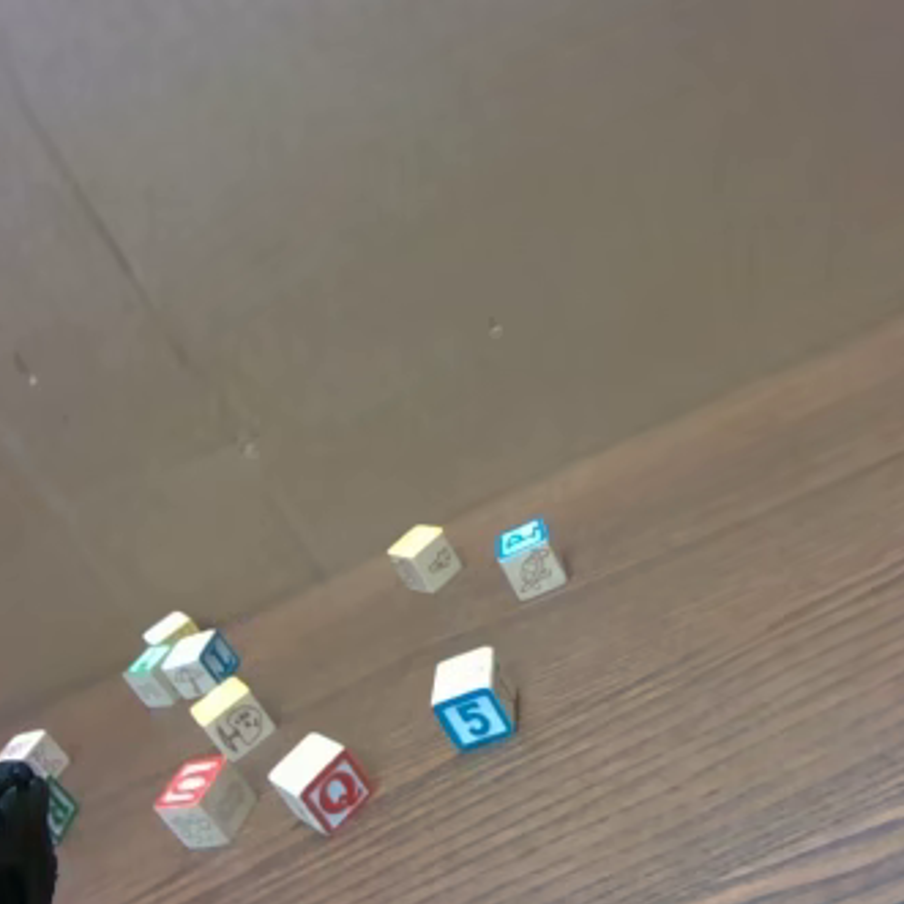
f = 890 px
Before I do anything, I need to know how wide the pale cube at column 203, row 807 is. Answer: 4.1 centimeters
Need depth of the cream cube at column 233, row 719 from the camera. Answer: 48.9 centimeters
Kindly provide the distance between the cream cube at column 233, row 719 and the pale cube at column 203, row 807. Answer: 7.1 centimeters
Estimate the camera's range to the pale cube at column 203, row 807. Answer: 42.2 centimeters
